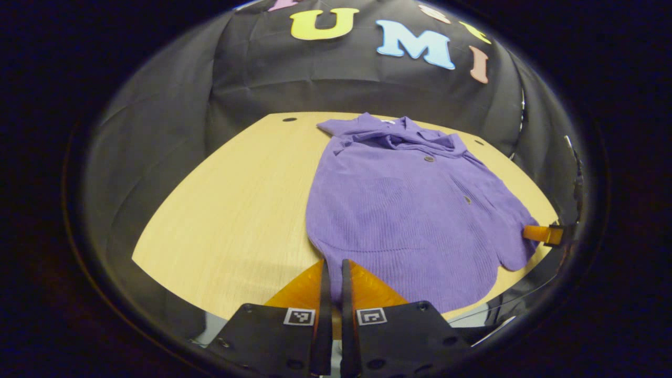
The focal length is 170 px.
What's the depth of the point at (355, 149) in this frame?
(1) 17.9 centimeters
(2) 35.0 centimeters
(2)

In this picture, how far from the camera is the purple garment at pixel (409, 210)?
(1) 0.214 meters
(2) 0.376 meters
(1)

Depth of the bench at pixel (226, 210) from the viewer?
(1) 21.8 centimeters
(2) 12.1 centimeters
(1)

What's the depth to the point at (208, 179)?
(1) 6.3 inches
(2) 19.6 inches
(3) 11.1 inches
(3)

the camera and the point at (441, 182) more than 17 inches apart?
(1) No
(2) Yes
(1)

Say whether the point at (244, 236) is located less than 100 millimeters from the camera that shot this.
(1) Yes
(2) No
(2)

